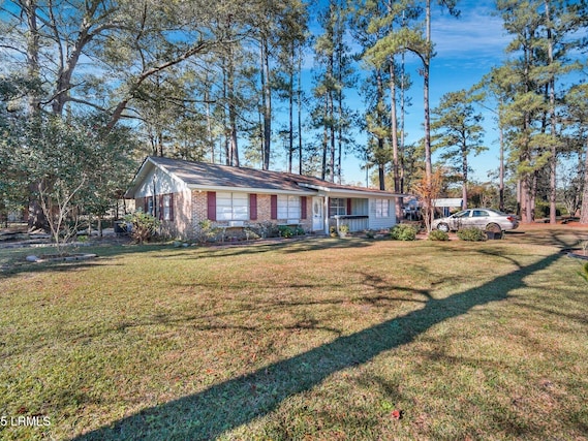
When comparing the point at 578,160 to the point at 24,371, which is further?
the point at 578,160

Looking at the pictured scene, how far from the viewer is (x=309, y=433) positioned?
6.87 ft

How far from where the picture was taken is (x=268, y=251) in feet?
33.2

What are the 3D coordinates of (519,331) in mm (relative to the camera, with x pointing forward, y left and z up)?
(3647, -2882, -1415)

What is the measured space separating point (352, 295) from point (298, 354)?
7.09 feet

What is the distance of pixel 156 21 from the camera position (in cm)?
1400

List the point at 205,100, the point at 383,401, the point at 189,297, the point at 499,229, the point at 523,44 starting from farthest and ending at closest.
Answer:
1. the point at 523,44
2. the point at 205,100
3. the point at 499,229
4. the point at 189,297
5. the point at 383,401

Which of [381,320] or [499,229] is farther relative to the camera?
[499,229]

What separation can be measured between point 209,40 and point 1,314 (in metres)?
14.6

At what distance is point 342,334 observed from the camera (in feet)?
11.9

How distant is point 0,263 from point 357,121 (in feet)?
82.7

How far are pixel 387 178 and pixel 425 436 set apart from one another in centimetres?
5561

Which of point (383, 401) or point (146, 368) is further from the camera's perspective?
point (146, 368)

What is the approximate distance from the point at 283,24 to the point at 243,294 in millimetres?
18273

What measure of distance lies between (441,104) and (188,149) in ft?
75.6

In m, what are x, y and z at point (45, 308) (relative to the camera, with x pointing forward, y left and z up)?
(4.52, 3.80, -1.35)

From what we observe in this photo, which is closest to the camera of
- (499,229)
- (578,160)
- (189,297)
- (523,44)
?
(189,297)

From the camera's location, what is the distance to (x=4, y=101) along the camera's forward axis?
12.5 metres

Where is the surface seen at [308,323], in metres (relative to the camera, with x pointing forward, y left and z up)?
(3.94, -0.20, -1.41)

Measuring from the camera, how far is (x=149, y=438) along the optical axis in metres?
2.07

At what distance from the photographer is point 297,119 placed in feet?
86.8

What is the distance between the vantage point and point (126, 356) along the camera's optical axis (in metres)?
3.10

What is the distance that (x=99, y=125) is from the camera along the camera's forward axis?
50.1 feet
